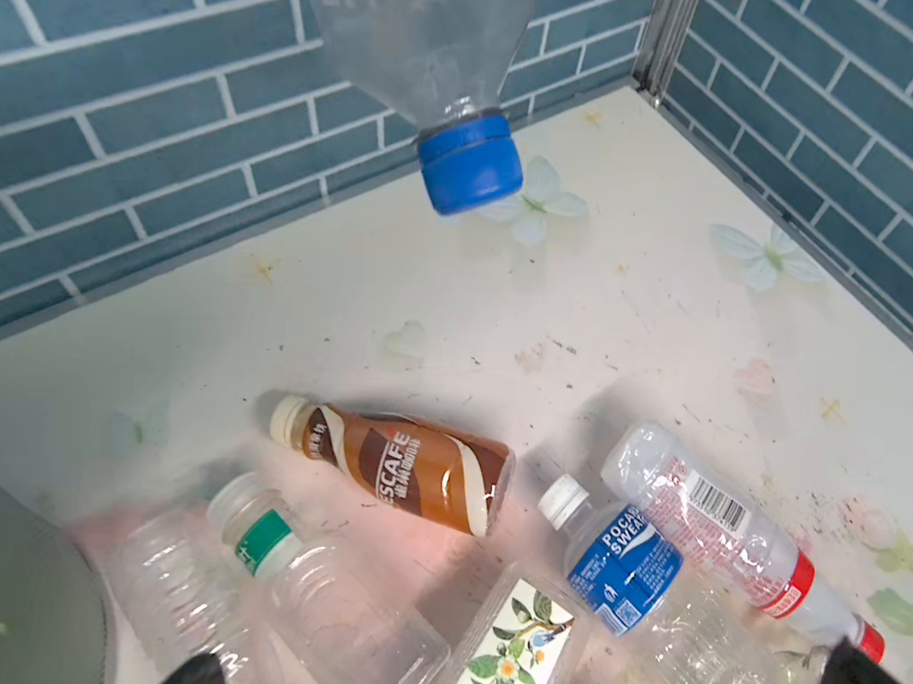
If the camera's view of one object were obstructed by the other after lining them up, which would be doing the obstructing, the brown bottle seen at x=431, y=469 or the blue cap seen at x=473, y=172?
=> The blue cap.
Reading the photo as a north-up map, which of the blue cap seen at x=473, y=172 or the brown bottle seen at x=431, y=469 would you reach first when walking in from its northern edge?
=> The blue cap.
